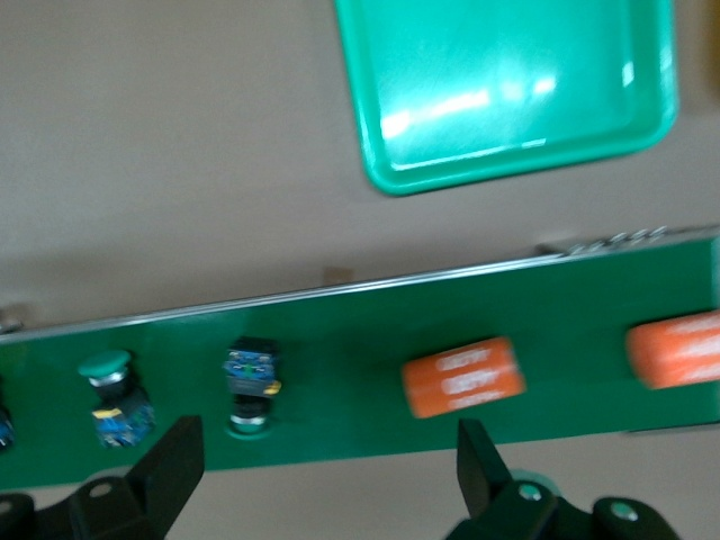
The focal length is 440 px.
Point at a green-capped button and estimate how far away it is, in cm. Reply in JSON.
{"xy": [108, 362], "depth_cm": 35.9}
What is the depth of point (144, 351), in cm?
37.2
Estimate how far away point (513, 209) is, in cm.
38.9
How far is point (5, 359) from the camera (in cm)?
38.4
